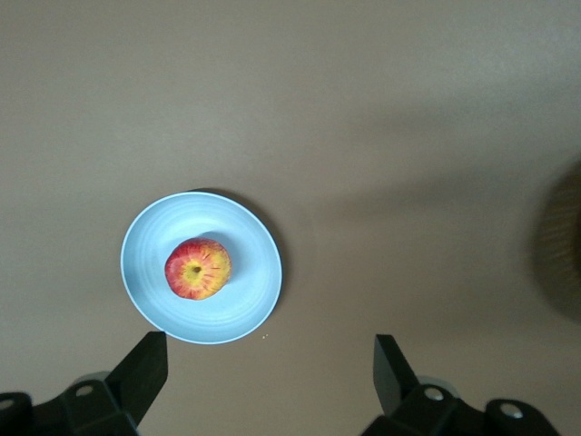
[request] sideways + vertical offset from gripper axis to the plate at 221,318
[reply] Left: 8.4 centimeters; down: 8.9 centimeters
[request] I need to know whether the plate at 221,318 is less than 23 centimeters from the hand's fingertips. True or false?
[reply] False
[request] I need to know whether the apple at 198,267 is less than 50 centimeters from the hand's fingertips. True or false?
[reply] True
